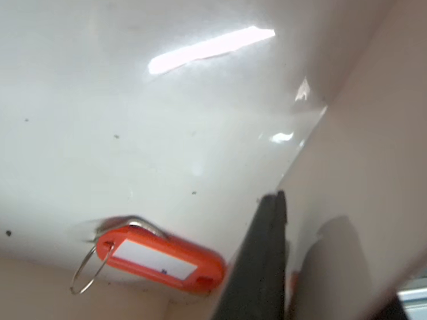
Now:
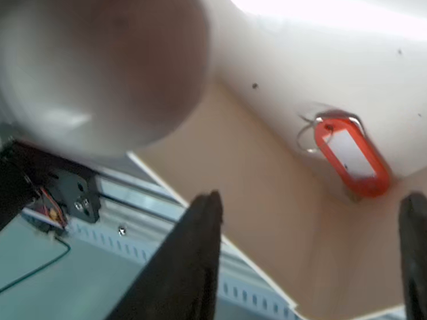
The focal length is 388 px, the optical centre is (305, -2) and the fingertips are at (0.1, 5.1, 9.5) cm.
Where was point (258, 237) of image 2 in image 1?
out of view
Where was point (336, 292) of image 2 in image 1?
out of view
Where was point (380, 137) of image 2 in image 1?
[178, 227]
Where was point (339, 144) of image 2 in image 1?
[135, 254]
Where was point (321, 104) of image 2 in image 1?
[92, 220]
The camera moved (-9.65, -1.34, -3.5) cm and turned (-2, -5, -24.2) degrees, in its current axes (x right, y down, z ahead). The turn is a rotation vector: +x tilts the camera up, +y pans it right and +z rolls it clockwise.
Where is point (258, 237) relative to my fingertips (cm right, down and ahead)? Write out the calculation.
Match in image 1: out of view, so can't triangulate
Estimated depth ≈ 17.0 cm
Right of the camera ≈ -2.1 cm
Down from the camera ≈ 9.8 cm
Offset = (right, down, depth) − fingertips = (-2.1, 9.8, 17.0) − (0.1, 5.1, 9.5) = (-2.2, 4.7, 7.5) cm
Is that point where the fingertips would close? no
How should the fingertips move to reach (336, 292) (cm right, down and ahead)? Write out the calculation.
Match in image 1: out of view, so can't triangulate
Estimated depth ≈ 17.3 cm
Right of the camera ≈ 1.4 cm
Down from the camera ≈ 12.2 cm
Offset = (right, down, depth) − fingertips = (1.4, 12.2, 17.3) − (0.1, 5.1, 9.5) = (1.3, 7.1, 7.8) cm
Is that point where the fingertips would close? no
